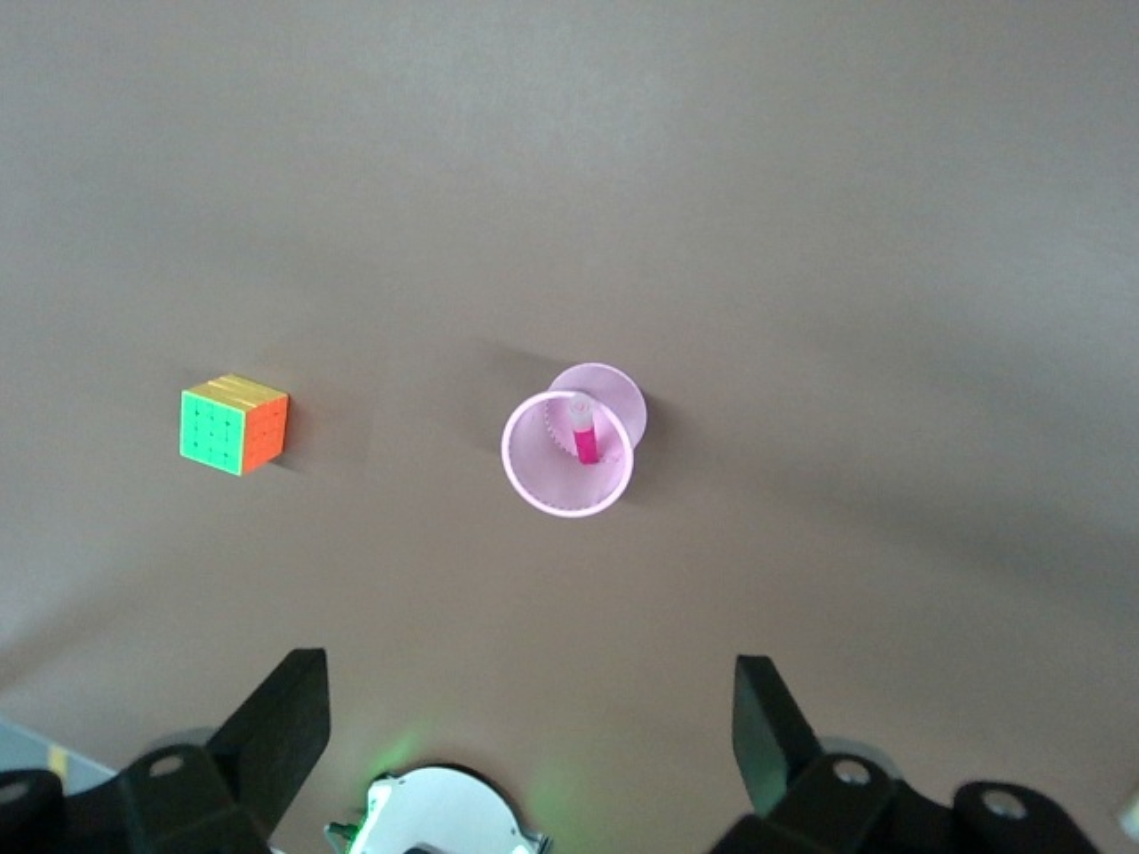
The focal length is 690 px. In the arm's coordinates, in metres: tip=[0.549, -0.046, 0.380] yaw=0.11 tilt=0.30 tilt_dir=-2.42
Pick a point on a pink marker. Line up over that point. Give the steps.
Pink marker: pixel (584, 442)
Where the gripper would land: (686, 387)
Error right in the picture ≈ -0.067 m
Error up in the picture ≈ -0.031 m
Picture right, in the arm's axes = (cos(yaw), sin(yaw)) = (cos(0.11), sin(0.11)) = (0.994, 0.110)
Picture up, in the arm's axes = (-sin(yaw), cos(yaw)) = (-0.110, 0.994)
Move = error right × picture right + error up × picture up = -0.067 × (0.994, 0.110) + (-0.031) × (-0.110, 0.994) = (-0.063, -0.038) m
New position = tip + move = (0.549, -0.046) + (-0.063, -0.038) = (0.486, -0.084) m
Length of the move = √((-0.063)² + (-0.038)²) = 0.074 m
Lined up before the move (within 0.02 m)? 0.074 ≥ 0.02, so no
